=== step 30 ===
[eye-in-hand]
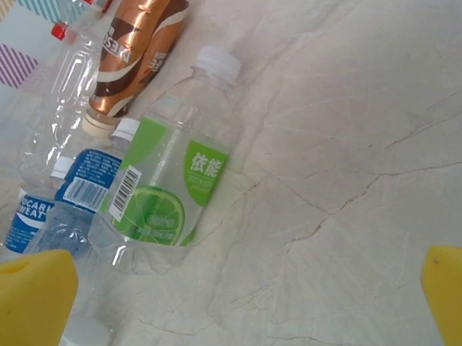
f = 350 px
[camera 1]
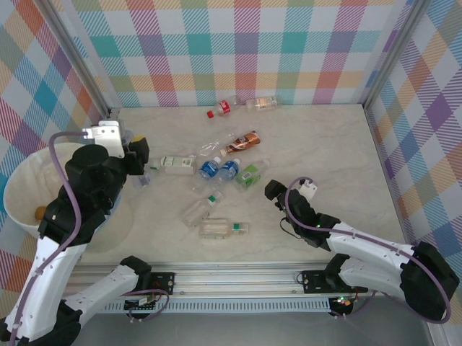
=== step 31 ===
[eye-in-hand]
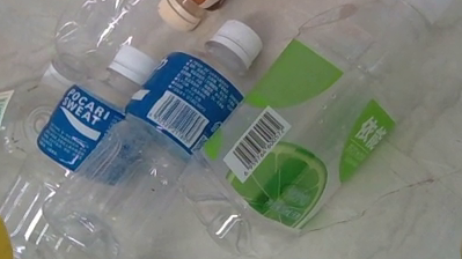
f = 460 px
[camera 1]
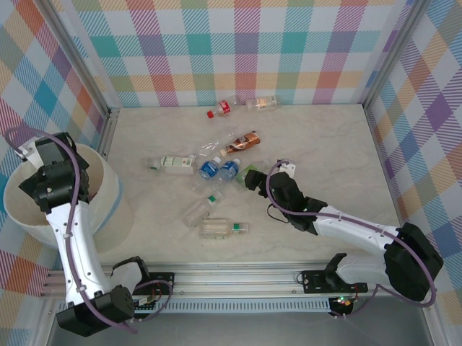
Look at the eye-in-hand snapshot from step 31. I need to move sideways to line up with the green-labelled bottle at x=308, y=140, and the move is 0.034 m to the right.
